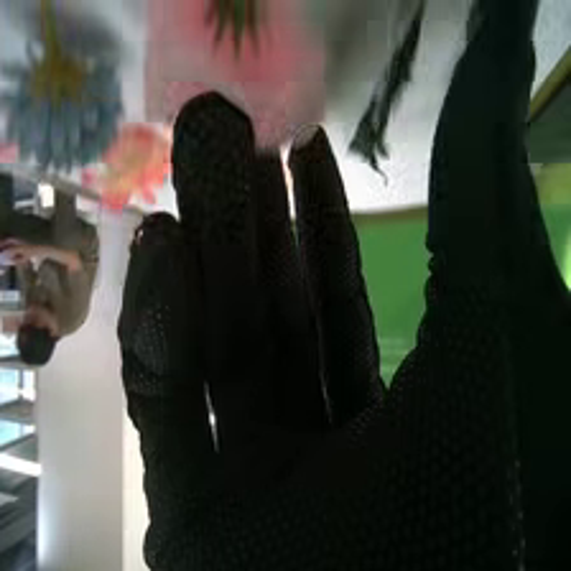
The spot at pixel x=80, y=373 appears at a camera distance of 102.2 inches.
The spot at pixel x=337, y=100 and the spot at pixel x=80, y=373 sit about 124.2 inches from each other.
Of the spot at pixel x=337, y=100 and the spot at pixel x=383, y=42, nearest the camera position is the spot at pixel x=383, y=42.
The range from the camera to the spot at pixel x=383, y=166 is 8.3 inches.
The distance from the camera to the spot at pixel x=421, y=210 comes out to 11.8 inches.
